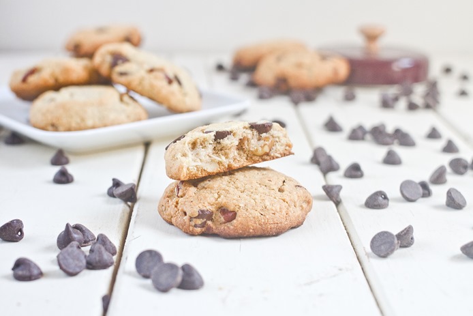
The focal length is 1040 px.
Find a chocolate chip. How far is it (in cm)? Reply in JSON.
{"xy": [71, 259], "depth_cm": 35.0}
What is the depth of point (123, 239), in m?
0.381
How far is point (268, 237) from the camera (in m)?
0.379
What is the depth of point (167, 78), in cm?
49.6
